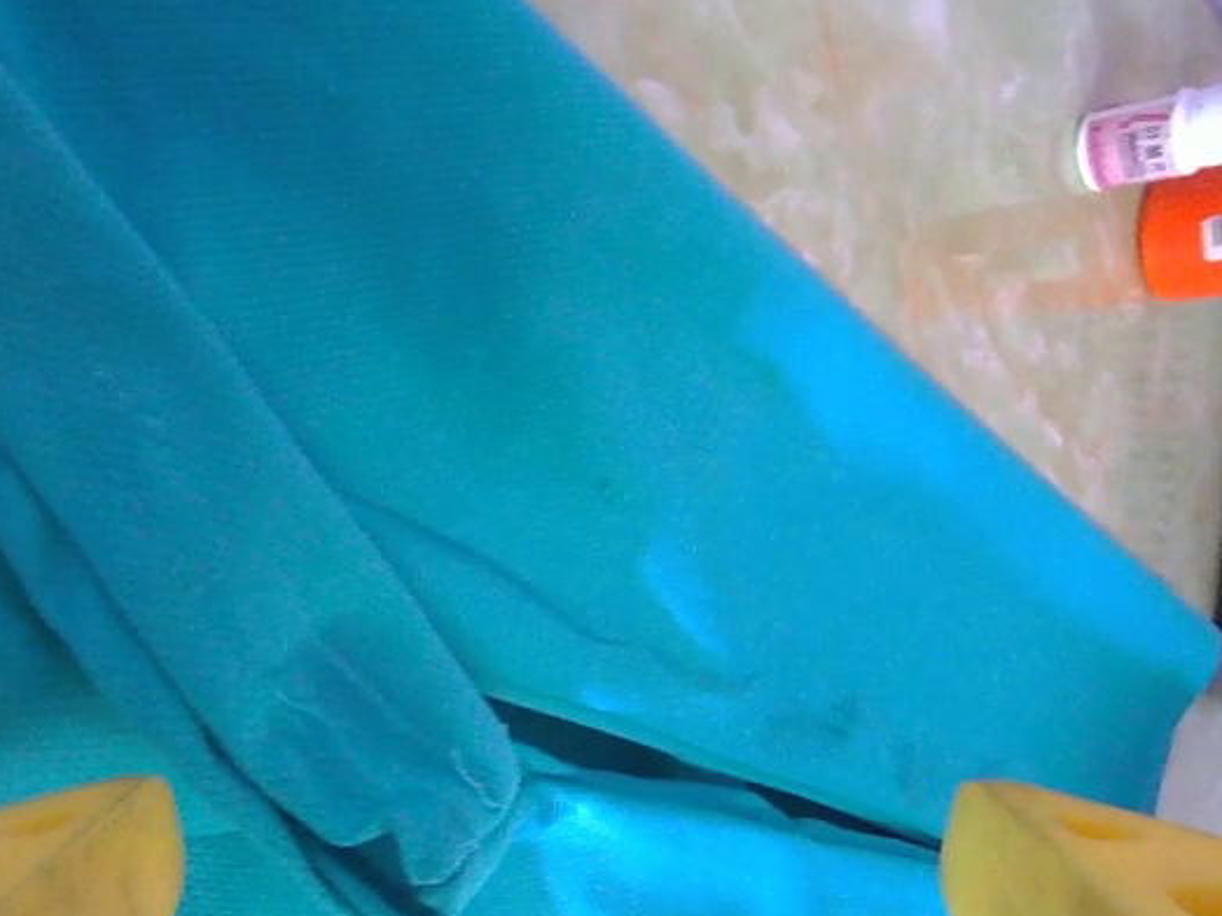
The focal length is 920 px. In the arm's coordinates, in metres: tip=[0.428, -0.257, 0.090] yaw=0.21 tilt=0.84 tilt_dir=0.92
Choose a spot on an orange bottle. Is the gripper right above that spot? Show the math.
Orange bottle: pixel (1216, 225)
Spot straight below the gripper: (346, 685)
Error right in the image ≈ 0.349 m
Error up in the image ≈ 0.129 m
Image right, in the arm's axes = (cos(yaw), sin(yaw)) = (cos(0.21), sin(0.21)) = (0.978, 0.208)
Image up, in the arm's axes = (-sin(yaw), cos(yaw)) = (-0.208, 0.978)
Move = error right × image right + error up × image up = 0.349 × (0.978, 0.208) + 0.129 × (-0.208, 0.978) = (0.314, 0.199) m
New position = tip + move = (0.428, -0.257) + (0.314, 0.199) = (0.742, -0.058) m
Length of the move = √(0.314² + 0.199²) = 0.372 m
Lined up (within 0.02 m)? 0.372 ≥ 0.02, so no
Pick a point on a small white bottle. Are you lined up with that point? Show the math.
Small white bottle: pixel (1178, 134)
Spot straight below the gripper: (346, 685)
Error right in the image ≈ 0.290 m
Error up in the image ≈ 0.148 m
Image right, in the arm's axes = (cos(yaw), sin(yaw)) = (cos(0.21), sin(0.21)) = (0.978, 0.208)
Image up, in the arm's axes = (-sin(yaw), cos(yaw)) = (-0.208, 0.978)
Move = error right × image right + error up × image up = 0.290 × (0.978, 0.208) + 0.148 × (-0.208, 0.978) = (0.253, 0.205) m
New position = tip + move = (0.428, -0.257) + (0.253, 0.205) = (0.681, -0.052) m
Length of the move = √(0.253² + 0.205²) = 0.326 m
Lined up (within 0.02 m)? 0.326 ≥ 0.02, so no
